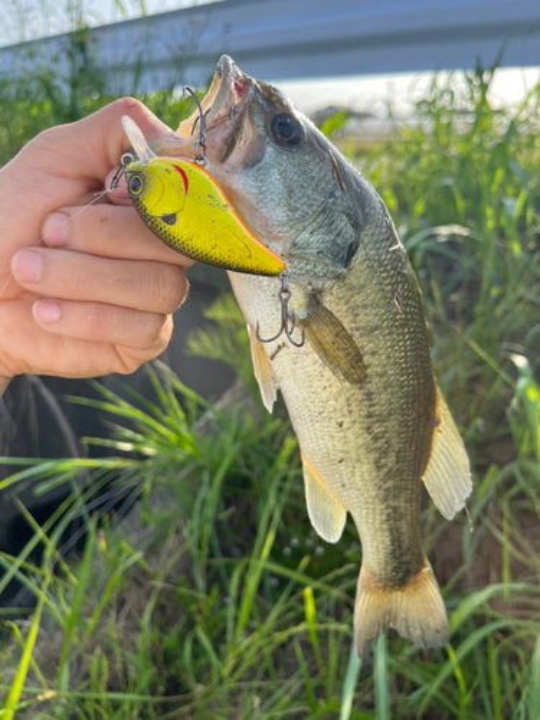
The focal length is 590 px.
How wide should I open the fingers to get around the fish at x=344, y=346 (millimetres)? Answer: 72 mm.
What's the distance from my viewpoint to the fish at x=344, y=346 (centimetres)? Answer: 23.7 cm.
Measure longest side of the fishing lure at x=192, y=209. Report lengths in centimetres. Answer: 6.6 cm.
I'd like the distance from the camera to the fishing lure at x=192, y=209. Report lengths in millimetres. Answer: 183 mm.
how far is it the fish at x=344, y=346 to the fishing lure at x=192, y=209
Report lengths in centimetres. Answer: 8.7 cm.
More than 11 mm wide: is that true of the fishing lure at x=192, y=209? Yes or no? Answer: Yes.
